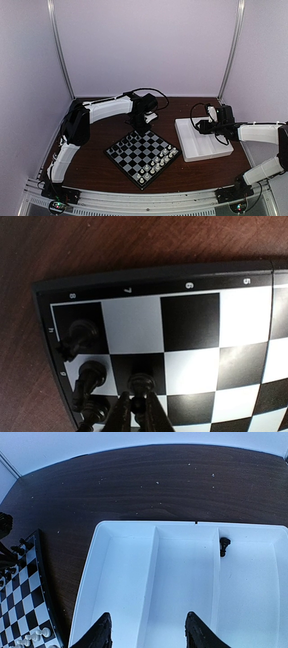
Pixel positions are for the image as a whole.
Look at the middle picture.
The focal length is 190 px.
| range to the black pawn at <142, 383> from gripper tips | 1.2 centimeters. |
